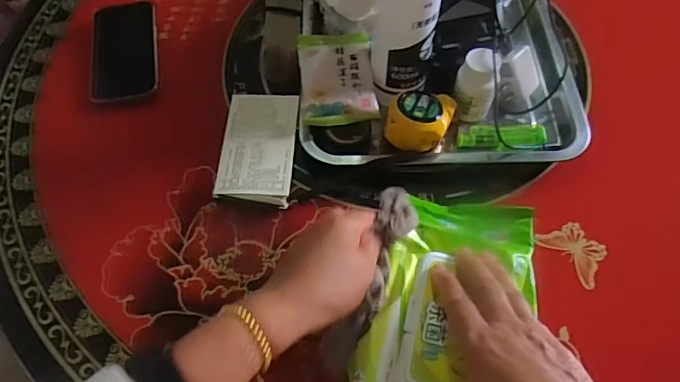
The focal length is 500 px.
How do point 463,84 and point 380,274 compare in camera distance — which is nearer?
point 380,274

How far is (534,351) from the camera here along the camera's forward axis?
318 millimetres

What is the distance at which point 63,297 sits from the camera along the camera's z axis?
0.438 m

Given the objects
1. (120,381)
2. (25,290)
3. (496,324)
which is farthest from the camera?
(25,290)

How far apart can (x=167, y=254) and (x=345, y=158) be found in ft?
0.618

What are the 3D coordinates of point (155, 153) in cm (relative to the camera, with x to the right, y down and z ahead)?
(-22.8, -4.6, 61.9)

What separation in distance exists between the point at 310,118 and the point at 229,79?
0.471 ft

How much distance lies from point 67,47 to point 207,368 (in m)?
0.437

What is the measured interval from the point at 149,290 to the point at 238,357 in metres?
0.190

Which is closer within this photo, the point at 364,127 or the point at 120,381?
the point at 120,381

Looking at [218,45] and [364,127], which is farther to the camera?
[218,45]

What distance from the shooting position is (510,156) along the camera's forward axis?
48.2 cm

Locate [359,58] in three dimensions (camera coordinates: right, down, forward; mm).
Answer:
(20, -135, 507)

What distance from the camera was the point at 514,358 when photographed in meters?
0.310

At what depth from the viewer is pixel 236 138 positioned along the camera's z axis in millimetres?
493

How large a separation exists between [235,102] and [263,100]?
0.029 m

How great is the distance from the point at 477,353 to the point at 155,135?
46.2 cm

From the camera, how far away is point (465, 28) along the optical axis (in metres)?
0.511

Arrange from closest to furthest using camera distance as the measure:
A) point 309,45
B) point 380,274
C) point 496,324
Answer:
point 496,324 → point 380,274 → point 309,45

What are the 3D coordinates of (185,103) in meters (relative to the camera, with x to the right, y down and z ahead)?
(-0.193, -0.109, 0.623)

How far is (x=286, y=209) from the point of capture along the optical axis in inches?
18.67

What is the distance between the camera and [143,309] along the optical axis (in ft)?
1.426

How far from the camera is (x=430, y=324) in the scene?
0.380 m
